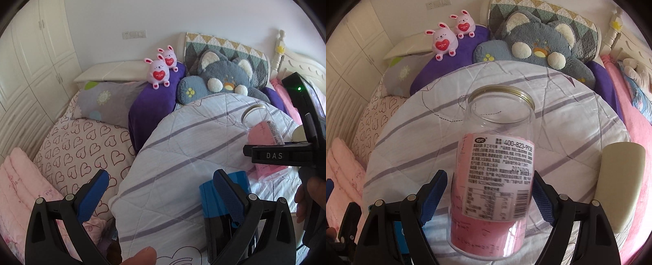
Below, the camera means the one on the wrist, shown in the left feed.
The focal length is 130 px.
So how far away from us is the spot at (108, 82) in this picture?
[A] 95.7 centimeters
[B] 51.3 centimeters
[A] 95.7 centimeters
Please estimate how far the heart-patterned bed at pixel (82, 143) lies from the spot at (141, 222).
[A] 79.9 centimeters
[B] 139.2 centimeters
[A] 79.9 centimeters
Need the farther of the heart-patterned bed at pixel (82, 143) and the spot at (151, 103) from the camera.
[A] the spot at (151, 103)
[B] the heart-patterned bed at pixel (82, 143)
[B] the heart-patterned bed at pixel (82, 143)
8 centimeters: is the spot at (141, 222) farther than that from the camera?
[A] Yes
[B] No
[A] Yes
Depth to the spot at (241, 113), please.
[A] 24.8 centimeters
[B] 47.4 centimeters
[A] 24.8 centimeters
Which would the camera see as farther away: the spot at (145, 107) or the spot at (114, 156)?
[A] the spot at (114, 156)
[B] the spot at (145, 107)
[A] the spot at (114, 156)
